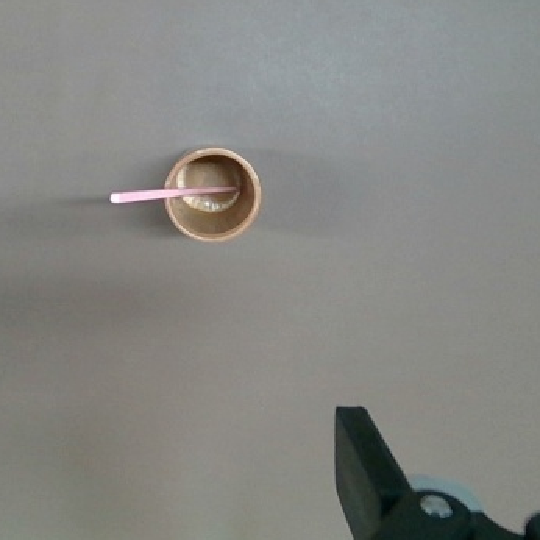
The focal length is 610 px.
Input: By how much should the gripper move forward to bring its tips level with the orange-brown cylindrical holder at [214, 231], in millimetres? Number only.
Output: 419
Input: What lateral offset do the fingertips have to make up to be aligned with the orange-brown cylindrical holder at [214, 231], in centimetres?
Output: right: 3.1
